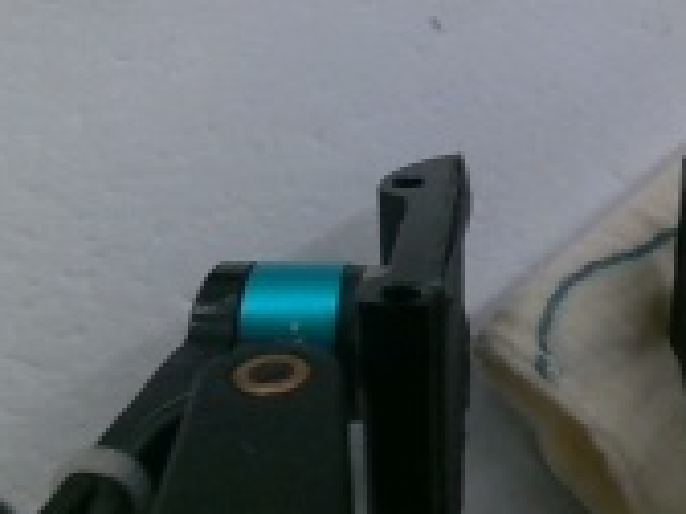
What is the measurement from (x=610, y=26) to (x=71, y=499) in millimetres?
101

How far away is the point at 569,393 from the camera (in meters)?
0.088

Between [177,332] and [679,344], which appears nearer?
[679,344]

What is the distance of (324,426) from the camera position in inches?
2.55

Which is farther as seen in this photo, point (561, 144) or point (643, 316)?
point (561, 144)

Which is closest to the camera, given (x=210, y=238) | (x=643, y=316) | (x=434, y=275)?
(x=434, y=275)

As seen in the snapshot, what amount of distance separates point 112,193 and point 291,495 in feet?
0.230

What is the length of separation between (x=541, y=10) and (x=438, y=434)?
8.1cm

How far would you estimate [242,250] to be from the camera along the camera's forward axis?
11.6 centimetres

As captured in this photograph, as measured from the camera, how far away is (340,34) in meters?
0.129

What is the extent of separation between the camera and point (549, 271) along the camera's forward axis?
9.5 cm

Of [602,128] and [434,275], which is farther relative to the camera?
[602,128]

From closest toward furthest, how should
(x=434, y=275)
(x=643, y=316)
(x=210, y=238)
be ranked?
(x=434, y=275)
(x=643, y=316)
(x=210, y=238)

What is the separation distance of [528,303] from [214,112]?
0.054 m

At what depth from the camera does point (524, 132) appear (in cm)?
12.3

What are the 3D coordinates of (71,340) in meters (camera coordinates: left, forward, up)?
(0.031, 0.111, -0.010)

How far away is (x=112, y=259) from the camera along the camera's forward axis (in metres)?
0.116

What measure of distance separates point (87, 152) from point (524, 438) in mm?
68

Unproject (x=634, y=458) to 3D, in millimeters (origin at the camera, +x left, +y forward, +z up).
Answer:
(-29, 85, -20)

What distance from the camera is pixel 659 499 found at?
8.3 centimetres

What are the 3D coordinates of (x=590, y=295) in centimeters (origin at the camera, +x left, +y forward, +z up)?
(-2.7, 9.3, -0.4)

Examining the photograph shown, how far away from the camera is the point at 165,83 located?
0.413 ft

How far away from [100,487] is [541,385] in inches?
1.67
